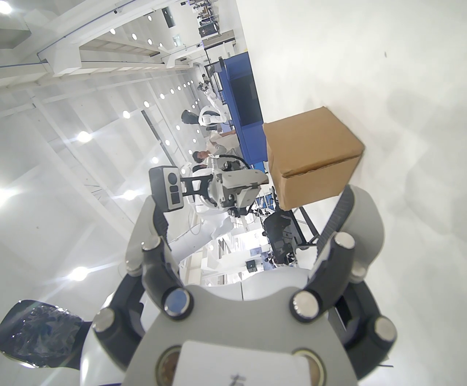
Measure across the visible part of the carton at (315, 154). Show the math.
Physical size ≈ 10.4 cm
Edge pixels: (303, 113), (328, 197)
Apparent size = √((328 − 303)² + (197 − 113)²) = 88 px
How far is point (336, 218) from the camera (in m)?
0.091
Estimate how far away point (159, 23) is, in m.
5.787
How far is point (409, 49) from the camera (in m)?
0.095
